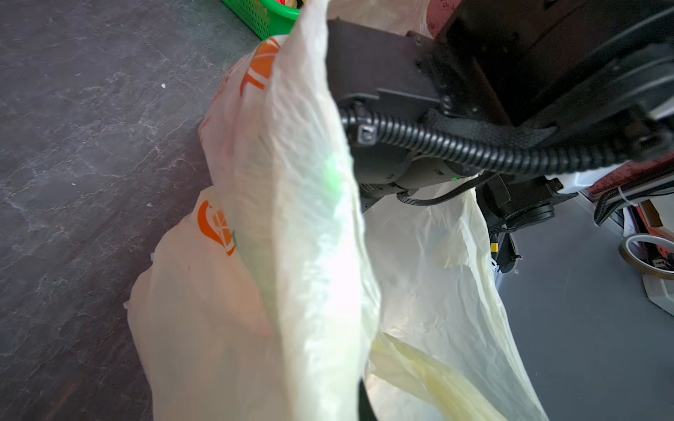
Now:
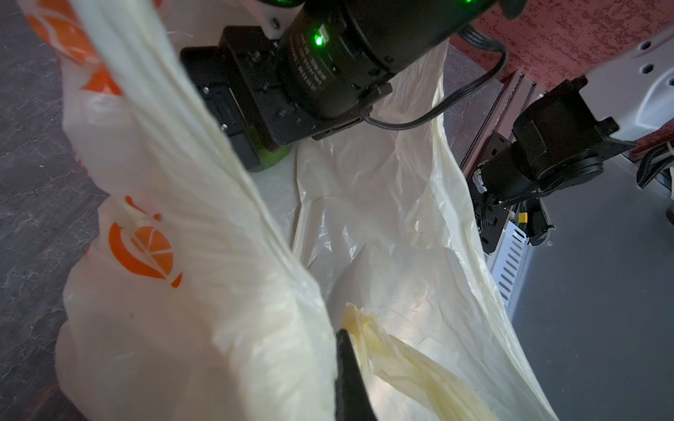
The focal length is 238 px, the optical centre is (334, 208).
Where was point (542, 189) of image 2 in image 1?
[509, 226]
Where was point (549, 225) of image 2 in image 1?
[516, 255]
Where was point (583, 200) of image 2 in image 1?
[548, 234]
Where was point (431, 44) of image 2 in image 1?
moved
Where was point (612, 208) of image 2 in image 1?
[572, 242]
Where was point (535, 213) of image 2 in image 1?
[505, 243]
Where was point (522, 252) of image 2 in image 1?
[493, 278]
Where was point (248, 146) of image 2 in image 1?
moved
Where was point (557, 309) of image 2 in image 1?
[521, 330]
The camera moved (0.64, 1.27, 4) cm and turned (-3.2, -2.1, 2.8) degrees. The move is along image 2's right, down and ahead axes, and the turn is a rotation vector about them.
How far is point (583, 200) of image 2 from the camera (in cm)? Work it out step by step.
In image 1: (548, 234)
Lens distortion: small
Without the rotation = (548, 234) rotated by (3.2, 2.1, -2.8) degrees = (564, 210)
Disparity in x = 564 - 583 = -19 px
Pixels from centre = 564 - 334 = 230 px
Depth = (focal length * move right - pixels from centre * move ahead) / disparity = (238 * 0.64 - 230 * 4) / (-19) = (152.32 - 920) / (-19) = -767.68 / (-19) = 40.4 cm
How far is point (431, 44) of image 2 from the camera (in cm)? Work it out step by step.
In image 1: it moved, so can't triangulate
Depth by eye: about 10.4 cm
